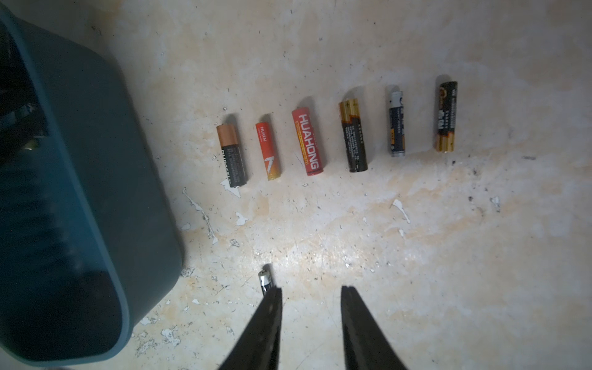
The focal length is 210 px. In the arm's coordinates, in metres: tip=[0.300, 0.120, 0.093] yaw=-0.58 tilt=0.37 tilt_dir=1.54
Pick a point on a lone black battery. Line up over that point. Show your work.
Lone black battery: at (265, 280)
Where the gripper would land: (327, 231)
Offset right in the picture ≈ -0.053 m
Offset up in the picture ≈ -0.043 m
Picture right, in the arm's axes = (cos(yaw), sin(yaw)) = (cos(-0.58), sin(-0.58)) = (0.836, -0.548)
Picture up, in the arm's axes = (-sin(yaw), cos(yaw)) = (0.548, 0.836)
Move = offset right × picture right + offset up × picture up = -0.053 × (0.836, -0.548) + (-0.043) × (0.548, 0.836) = (-0.068, -0.007) m
Goal = tip + move = (0.300, 0.120) + (-0.068, -0.007) = (0.232, 0.113) m
Distance to move = √((-0.068)² + (-0.007)²) = 0.068 m
Lined up before moving (within 0.02 m)? 0.068 ≥ 0.02, so no
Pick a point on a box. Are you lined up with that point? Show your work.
Box: at (64, 192)
Where the gripper would land: (327, 231)
Offset right in the picture ≈ -0.276 m
Offset up in the picture ≈ 0.020 m
Picture right, in the arm's axes = (cos(yaw), sin(yaw)) = (cos(-0.58), sin(-0.58)) = (0.836, -0.548)
Picture up, in the arm's axes = (-sin(yaw), cos(yaw)) = (0.548, 0.836)
Move = offset right × picture right + offset up × picture up = -0.276 × (0.836, -0.548) + 0.020 × (0.548, 0.836) = (-0.220, 0.168) m
Goal = tip + move = (0.300, 0.120) + (-0.220, 0.168) = (0.080, 0.288) m
Distance to move = √((-0.220)² + 0.168²) = 0.277 m
Lined up (within 0.02 m)? 0.277 ≥ 0.02, so no
